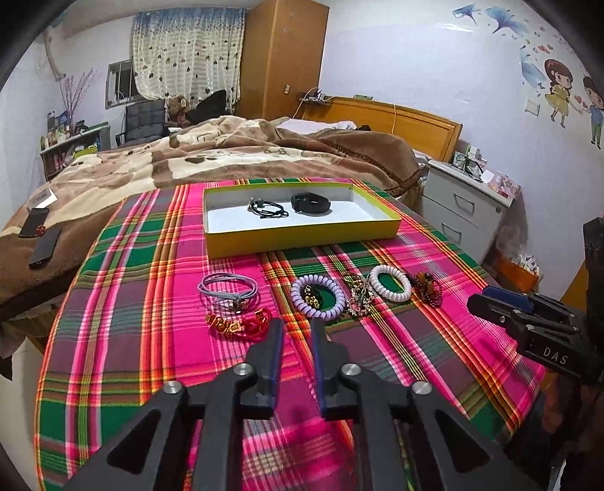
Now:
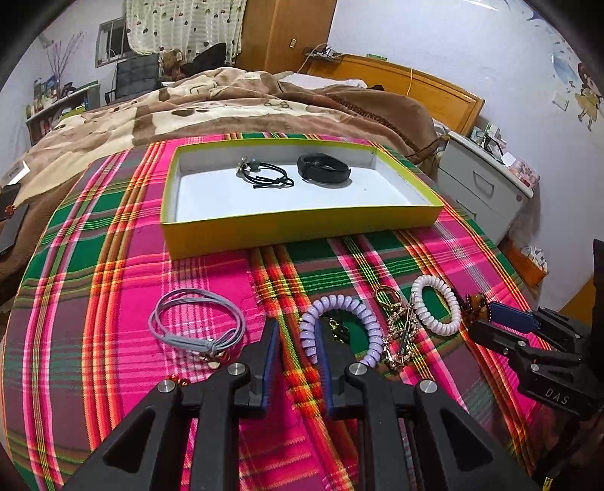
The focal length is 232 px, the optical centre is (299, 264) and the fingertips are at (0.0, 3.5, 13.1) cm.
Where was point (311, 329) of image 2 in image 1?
[298, 291]
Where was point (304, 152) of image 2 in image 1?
[296, 192]
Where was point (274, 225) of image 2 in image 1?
[276, 237]
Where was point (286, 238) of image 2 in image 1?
[284, 246]
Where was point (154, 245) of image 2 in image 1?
[195, 252]
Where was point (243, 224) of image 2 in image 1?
[256, 236]
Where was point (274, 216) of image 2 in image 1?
[277, 230]
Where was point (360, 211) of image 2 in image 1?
[333, 226]
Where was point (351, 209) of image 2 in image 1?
[327, 224]
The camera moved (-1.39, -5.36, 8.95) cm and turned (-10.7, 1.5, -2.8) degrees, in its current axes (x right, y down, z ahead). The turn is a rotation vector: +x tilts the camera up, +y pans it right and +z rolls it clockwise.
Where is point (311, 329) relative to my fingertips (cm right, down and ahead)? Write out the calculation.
Same point in image 1: (298, 291)
Lens distortion: small
Without the rotation = (298, 291) rotated by (10.7, -1.5, 2.8) degrees = (292, 247)
Shift in y = 247 - 329 = -82 px
Pixels from centre = 247 - 264 = -17 px
Depth = (focal length * move down - pixels from centre * move ahead) / shift = (232 * (-5.36) - (-17) * 8.95) / (-82) = (-1243.52 - (-152.15)) / (-82) = -1091.37 / (-82) = 13.3 cm
Right of the camera: about 0.7 cm
Down from the camera: about 3.9 cm
From the fingertips = (right, down, depth) - fingertips = (0.7, 3.9, 13.3) - (0.0, 3.5, 13.1) = (0.7, 0.4, 0.2) cm
Would closing now pinch that exact spot? yes
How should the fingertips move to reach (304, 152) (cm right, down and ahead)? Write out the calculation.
Same point in image 1: (296, 192)
Lens distortion: too large to triangulate
Estimated depth: about 27.7 cm
Right of the camera: about 0.6 cm
Down from the camera: about -14.5 cm
From the fingertips = (right, down, depth) - fingertips = (0.6, -14.5, 27.7) - (0.0, 3.5, 13.1) = (0.6, -18.0, 14.6) cm
Would closing now pinch that exact spot? no
